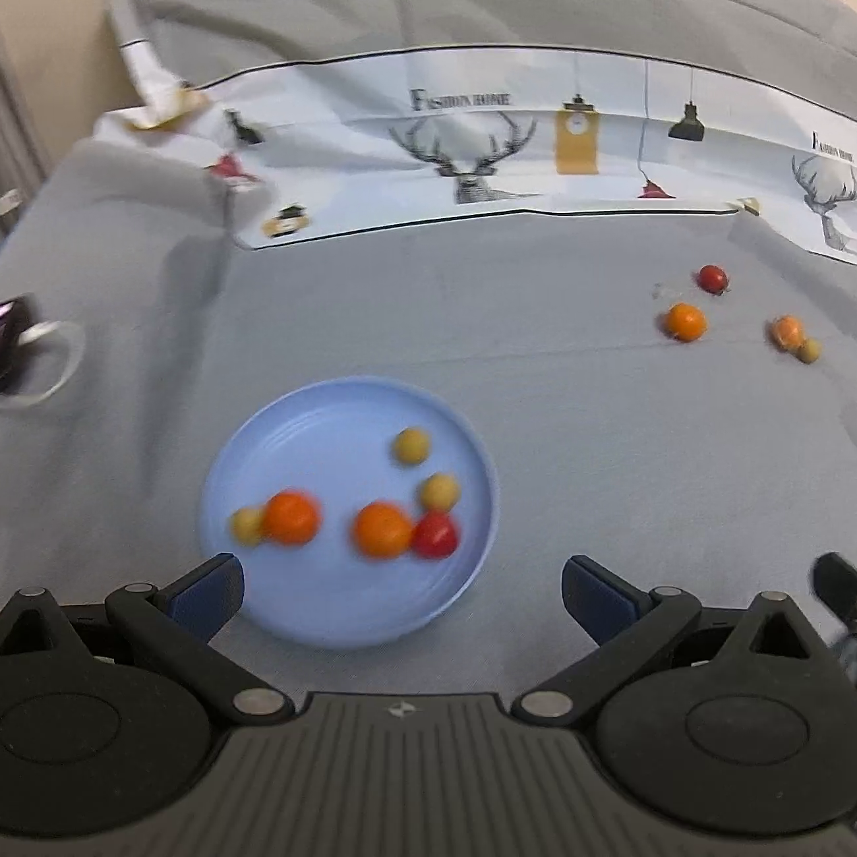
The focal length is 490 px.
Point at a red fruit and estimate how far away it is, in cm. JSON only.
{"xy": [714, 281], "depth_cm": 44.2}
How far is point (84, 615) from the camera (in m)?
0.081
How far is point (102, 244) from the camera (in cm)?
31.7
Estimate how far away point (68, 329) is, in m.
0.245
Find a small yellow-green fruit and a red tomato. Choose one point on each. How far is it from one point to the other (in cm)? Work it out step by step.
Small yellow-green fruit: at (440, 492), depth ≈ 32.2 cm
Red tomato: at (436, 536), depth ≈ 30.1 cm
Gap across the image ≈ 2.6 cm
Depth gap = 32.2 − 30.1 = 2.1 cm
Total distance = √(gap across the image² + depth gap²) = √(2.6² + 2.1²) = 3.3 cm
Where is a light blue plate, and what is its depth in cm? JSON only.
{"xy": [322, 438], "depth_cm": 36.5}
